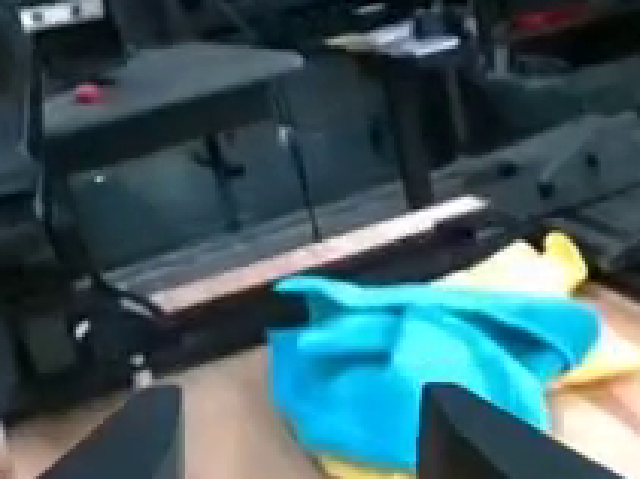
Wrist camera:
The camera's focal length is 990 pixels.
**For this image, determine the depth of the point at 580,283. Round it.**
0.7 m.

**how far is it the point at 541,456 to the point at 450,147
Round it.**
3.6 m.

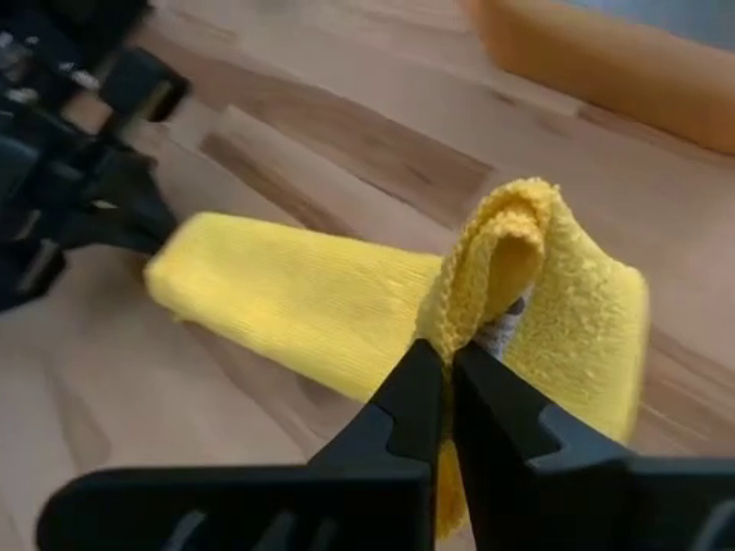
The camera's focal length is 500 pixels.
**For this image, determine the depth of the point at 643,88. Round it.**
0.2 m.

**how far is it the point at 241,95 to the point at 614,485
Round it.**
0.4 m.

